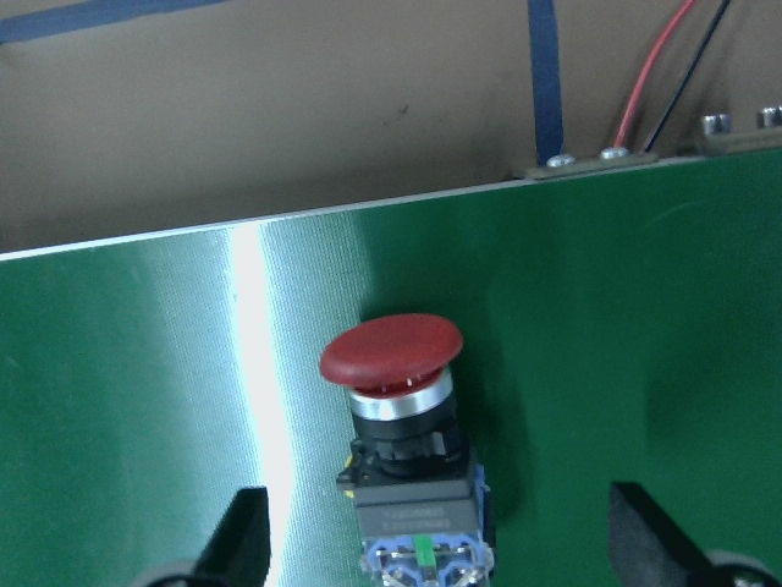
Give me a length estimate for the red-capped button. Measure in centimeters. Return JSON.

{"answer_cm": 4.0}

